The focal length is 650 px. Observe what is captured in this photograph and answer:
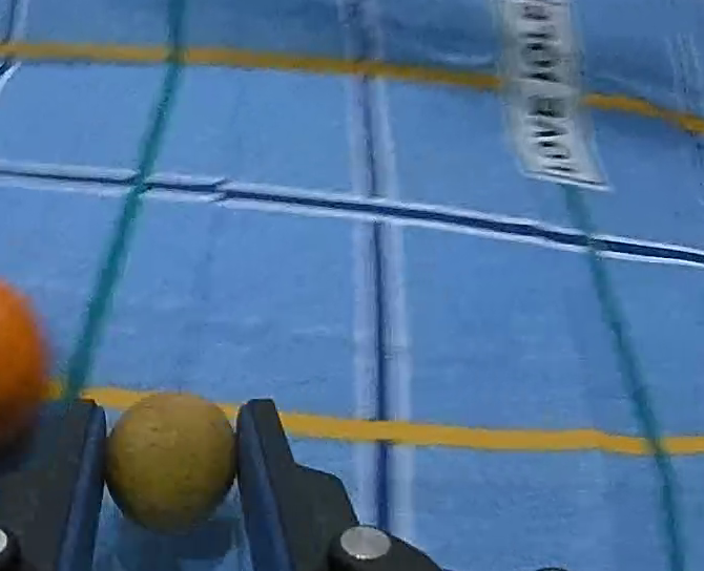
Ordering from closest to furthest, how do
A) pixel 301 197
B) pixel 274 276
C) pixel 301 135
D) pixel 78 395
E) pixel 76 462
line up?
pixel 76 462
pixel 78 395
pixel 274 276
pixel 301 197
pixel 301 135

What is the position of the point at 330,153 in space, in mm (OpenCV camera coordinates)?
(-7, -45, 222)

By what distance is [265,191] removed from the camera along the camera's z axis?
20.4cm

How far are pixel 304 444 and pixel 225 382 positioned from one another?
2.6cm

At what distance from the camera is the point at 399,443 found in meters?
0.150

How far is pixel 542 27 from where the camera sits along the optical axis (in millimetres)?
254

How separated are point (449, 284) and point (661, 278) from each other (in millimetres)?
83

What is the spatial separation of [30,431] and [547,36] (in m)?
0.244

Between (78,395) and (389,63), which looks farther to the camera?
(389,63)

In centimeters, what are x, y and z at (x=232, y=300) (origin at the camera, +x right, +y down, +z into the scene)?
(-3.2, 0.4, 17.3)

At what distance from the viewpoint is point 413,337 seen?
173 millimetres

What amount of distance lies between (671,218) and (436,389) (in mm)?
137

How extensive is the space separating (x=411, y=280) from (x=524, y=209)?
0.059 meters

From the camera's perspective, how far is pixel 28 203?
186 mm

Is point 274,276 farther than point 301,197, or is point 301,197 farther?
point 301,197

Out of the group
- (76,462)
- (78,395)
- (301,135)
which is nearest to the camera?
(76,462)

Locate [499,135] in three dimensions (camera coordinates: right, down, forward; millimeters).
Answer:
(60, -56, 245)

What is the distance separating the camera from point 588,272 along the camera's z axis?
203 mm

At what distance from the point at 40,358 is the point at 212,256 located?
6.6cm

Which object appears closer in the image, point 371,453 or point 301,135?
point 371,453

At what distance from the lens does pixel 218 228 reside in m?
0.190

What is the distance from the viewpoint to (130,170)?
203 millimetres

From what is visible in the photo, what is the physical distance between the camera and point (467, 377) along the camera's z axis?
16.7 cm
